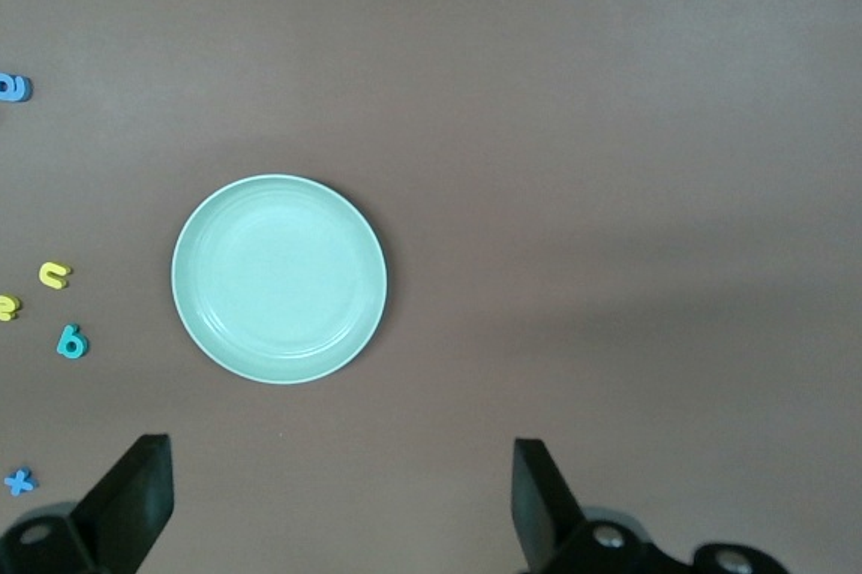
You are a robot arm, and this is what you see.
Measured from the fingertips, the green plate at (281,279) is 15.8 in away.
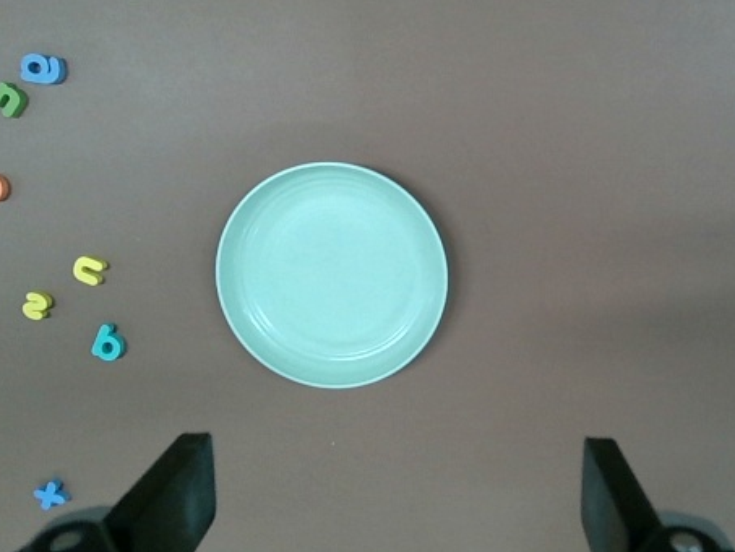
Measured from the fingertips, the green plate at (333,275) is 15.9 in away.
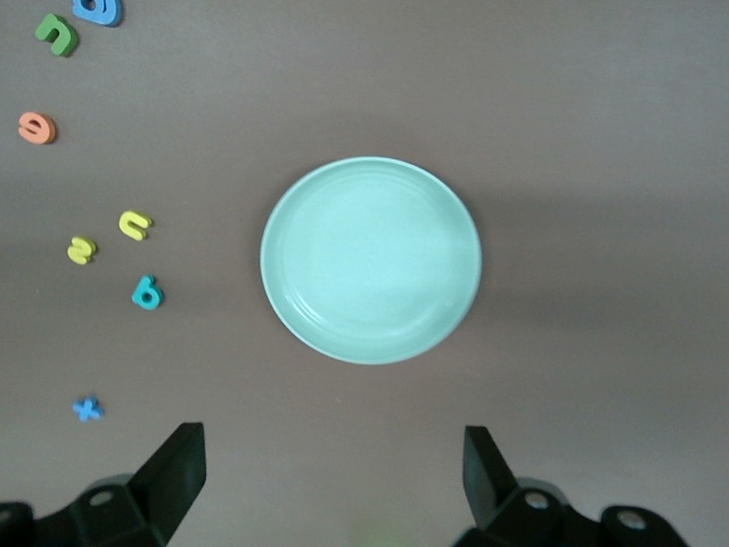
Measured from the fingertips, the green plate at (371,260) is 10.5 in away.
